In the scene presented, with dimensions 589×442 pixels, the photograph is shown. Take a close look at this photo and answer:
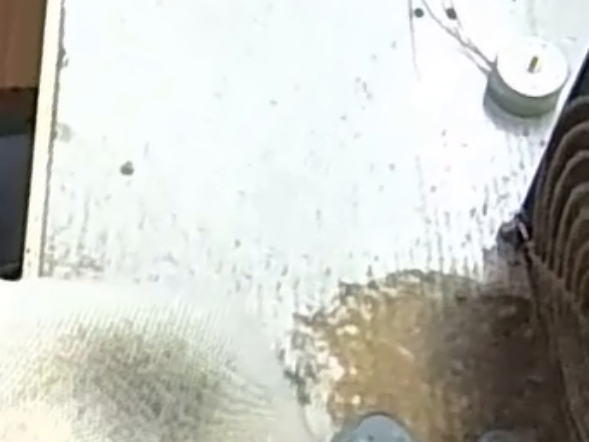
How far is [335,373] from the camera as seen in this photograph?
297 mm

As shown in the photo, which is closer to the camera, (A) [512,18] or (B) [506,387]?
(B) [506,387]

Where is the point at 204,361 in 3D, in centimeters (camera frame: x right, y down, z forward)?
(-1.8, 2.8, 20.4)

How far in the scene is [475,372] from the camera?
11.71 inches

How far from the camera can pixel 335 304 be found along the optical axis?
0.305 m

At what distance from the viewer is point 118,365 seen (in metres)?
0.198

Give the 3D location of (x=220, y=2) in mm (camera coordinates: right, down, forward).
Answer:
(-26, -75, 350)

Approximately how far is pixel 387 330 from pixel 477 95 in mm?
90

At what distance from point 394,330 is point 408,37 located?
10.5 cm

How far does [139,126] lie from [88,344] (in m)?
0.141

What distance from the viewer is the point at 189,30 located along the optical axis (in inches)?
13.62

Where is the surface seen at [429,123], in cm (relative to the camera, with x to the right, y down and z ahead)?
(4.4, -3.2, 33.0)

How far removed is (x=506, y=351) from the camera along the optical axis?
0.300 meters

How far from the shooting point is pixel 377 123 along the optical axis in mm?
331

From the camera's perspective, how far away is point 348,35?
1.125ft

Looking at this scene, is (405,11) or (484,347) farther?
(405,11)

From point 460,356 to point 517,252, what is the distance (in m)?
0.037

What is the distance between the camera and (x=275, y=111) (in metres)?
0.331

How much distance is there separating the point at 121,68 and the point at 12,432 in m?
0.174

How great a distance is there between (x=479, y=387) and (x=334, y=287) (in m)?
0.052
